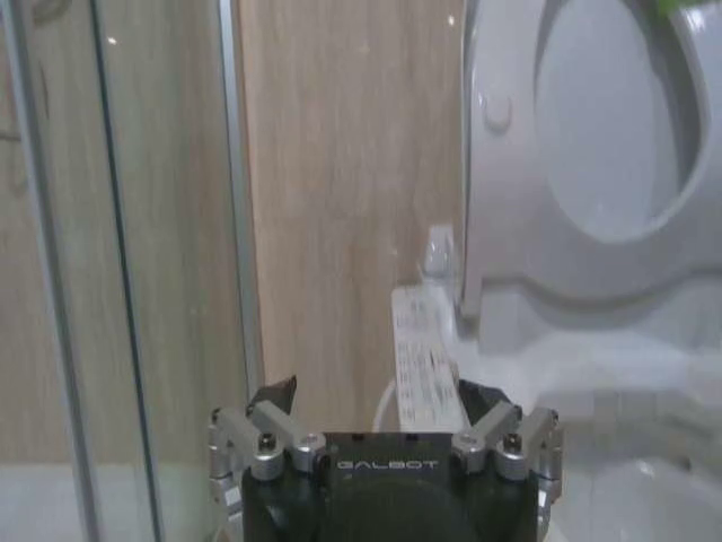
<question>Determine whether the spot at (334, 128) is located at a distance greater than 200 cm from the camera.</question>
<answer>No</answer>
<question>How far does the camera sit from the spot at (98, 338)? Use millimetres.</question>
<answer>436 mm</answer>
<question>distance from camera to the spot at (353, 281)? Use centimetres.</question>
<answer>82 cm</answer>
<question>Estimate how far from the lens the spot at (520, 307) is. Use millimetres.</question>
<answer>495 mm</answer>
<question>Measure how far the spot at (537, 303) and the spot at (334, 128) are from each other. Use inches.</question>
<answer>20 in</answer>
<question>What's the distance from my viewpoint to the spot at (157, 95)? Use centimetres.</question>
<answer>56 cm</answer>
